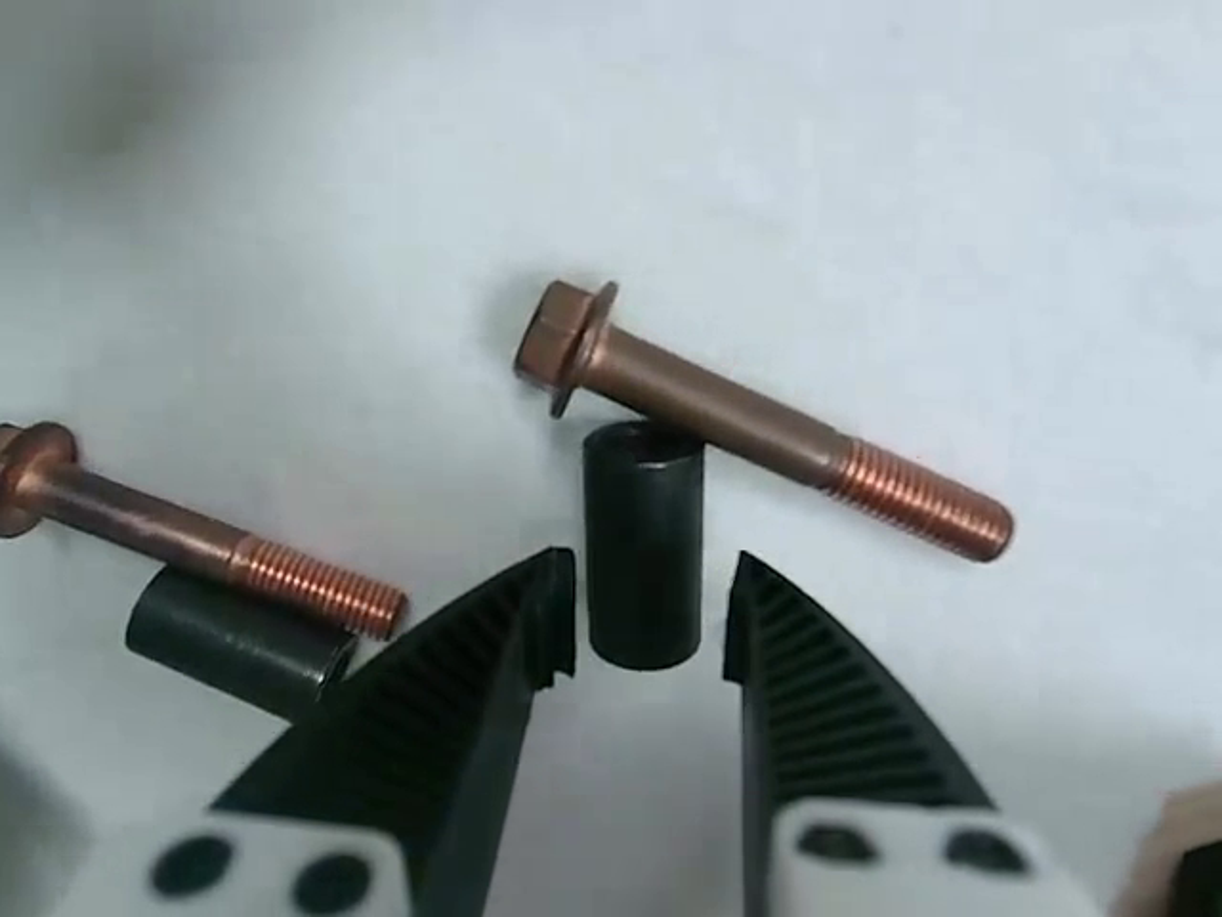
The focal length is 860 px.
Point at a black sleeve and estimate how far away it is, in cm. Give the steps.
Location: (642, 543)
Edges: (643, 421), (643, 669)
Apparent size = 669 - 421 = 248 px
Real size ≈ 3.8 cm
Distance = focal length * real size / apparent size = 860 * 3.8 / 248 = 13.2 cm
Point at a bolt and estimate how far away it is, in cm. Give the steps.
Location: (755, 436)
Edges: (526, 331), (929, 468)
Apparent size = sqrt((929 - 526)^2 + (468 - 331)^2) = 426 px
Real size ≈ 6.1 cm
Distance = focal length * real size / apparent size = 860 * 6.1 / 426 = 12.3 cm
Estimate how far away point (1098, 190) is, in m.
0.110
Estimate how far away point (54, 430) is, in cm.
14.4
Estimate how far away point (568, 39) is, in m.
0.113
